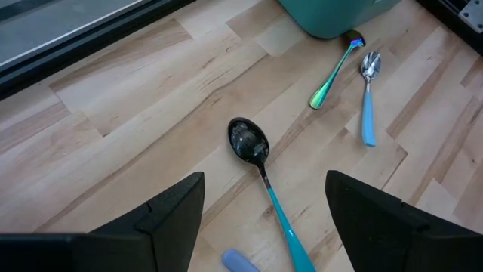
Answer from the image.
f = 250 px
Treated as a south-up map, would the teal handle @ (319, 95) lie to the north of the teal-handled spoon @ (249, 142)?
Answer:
no
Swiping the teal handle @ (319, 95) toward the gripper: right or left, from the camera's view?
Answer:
left
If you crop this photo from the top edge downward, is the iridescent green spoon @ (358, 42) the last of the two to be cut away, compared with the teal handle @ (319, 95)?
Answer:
no
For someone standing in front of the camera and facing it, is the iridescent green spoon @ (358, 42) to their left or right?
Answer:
left
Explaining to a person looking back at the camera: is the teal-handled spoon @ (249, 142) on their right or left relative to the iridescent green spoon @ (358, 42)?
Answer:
right
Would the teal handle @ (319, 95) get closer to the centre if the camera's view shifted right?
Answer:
yes
